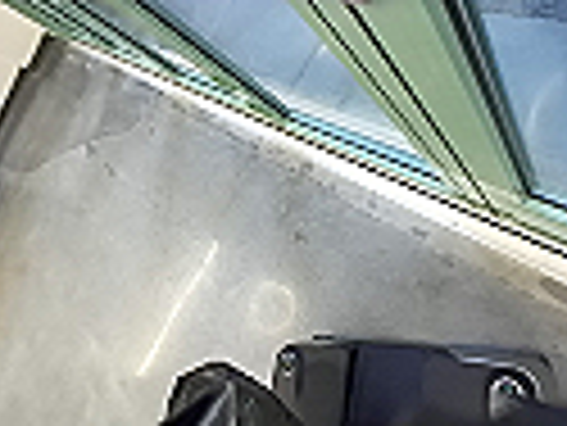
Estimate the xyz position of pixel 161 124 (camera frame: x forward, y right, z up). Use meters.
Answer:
(2.122, -0.622, 0.453)

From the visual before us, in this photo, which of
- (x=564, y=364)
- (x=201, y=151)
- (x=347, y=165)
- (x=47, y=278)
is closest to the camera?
(x=564, y=364)

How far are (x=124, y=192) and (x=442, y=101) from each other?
191.4cm

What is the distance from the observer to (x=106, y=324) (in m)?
1.955

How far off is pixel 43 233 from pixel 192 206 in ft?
4.322

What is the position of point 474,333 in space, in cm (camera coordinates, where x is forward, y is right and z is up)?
(101.3, 48.5, -30.7)

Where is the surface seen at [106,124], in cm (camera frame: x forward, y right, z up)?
(245.2, -103.1, 51.9)

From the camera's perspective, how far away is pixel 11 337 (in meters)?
2.454

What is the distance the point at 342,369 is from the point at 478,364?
33.5cm

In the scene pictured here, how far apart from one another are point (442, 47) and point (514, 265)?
0.774m

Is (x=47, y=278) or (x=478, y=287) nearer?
(x=478, y=287)

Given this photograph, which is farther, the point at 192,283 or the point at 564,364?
the point at 192,283

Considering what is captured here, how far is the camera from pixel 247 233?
1582 millimetres

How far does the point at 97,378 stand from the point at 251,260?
983 millimetres

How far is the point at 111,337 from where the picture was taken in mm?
1909

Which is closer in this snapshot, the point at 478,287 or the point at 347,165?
the point at 478,287

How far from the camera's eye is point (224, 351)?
149.2 centimetres

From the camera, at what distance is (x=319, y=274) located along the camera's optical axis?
1.338 metres

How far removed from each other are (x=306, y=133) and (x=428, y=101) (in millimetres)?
898

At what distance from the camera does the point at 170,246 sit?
1.831m

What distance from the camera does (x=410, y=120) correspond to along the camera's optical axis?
69.0 cm

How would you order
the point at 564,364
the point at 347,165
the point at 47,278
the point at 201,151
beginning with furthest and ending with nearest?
the point at 47,278, the point at 201,151, the point at 347,165, the point at 564,364

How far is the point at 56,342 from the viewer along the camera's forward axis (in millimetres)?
2167
